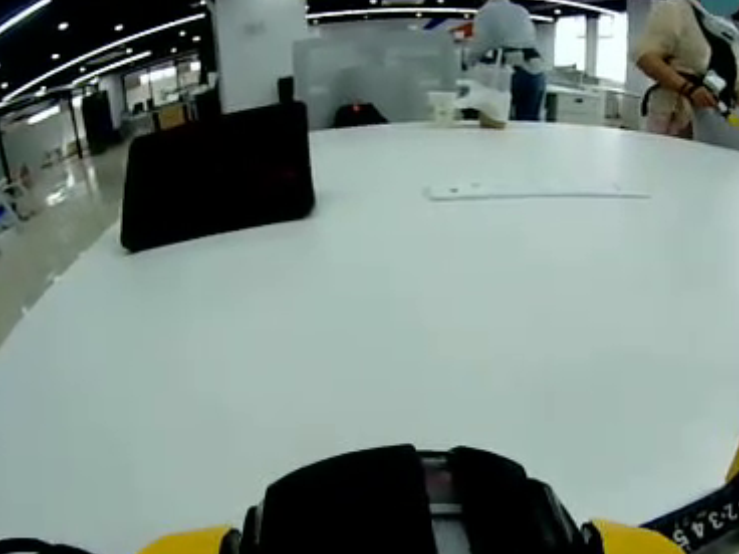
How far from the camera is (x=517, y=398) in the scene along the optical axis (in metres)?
0.20

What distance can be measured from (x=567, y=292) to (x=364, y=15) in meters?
6.19

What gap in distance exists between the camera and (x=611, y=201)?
1.508 ft

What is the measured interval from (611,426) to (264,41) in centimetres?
476.6

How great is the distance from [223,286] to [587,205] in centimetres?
39.8

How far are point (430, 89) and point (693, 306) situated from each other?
0.97 metres

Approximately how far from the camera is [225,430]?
0.20m

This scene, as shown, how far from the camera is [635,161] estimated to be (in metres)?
0.67

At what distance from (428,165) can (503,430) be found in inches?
19.31

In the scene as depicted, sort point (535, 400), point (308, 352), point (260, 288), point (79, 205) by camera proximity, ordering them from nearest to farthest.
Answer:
point (535, 400)
point (308, 352)
point (260, 288)
point (79, 205)

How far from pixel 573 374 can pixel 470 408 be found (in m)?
0.07

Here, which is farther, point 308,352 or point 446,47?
point 446,47

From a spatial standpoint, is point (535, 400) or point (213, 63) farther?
point (213, 63)

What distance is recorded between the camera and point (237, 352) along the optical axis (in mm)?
257

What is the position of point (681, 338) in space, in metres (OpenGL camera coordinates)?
(0.208, -0.035, -0.227)

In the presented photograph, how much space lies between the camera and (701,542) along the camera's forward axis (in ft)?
0.32

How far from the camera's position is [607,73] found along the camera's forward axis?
4824mm

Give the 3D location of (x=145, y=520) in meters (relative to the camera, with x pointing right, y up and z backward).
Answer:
(-0.107, -0.105, -0.151)

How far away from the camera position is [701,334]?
0.745 feet

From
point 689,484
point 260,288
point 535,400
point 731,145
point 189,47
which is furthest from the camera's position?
point 189,47

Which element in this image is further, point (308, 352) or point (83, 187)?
point (83, 187)

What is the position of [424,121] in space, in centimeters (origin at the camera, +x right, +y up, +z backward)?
(12.9, 39.6, -101.9)

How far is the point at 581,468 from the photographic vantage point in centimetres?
15.9
